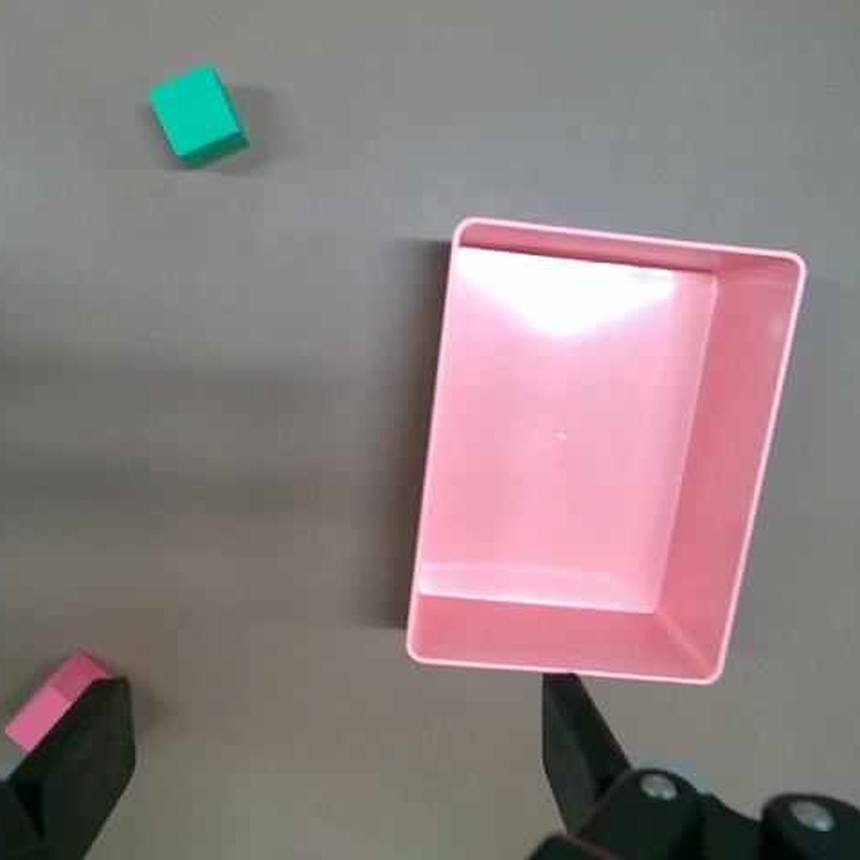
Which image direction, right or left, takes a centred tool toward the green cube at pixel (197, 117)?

left

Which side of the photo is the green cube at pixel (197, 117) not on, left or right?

right

